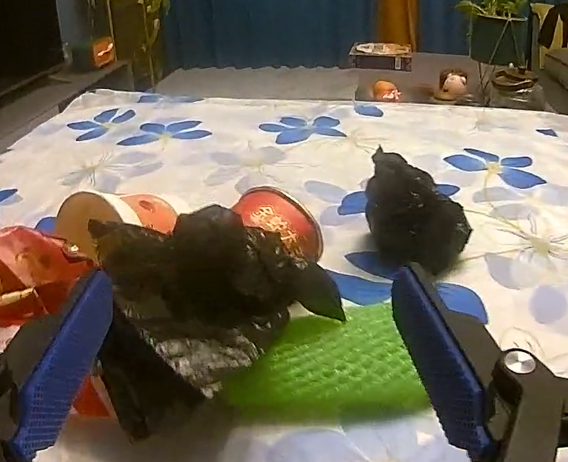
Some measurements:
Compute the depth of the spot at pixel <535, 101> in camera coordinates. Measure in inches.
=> 33.8 in.
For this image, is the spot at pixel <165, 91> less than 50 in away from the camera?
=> No.
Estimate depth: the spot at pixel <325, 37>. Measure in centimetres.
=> 306.5 cm.
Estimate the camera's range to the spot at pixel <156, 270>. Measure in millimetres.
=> 169 mm.
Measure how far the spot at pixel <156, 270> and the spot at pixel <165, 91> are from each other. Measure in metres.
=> 2.967 m.
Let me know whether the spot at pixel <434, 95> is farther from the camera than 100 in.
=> No.
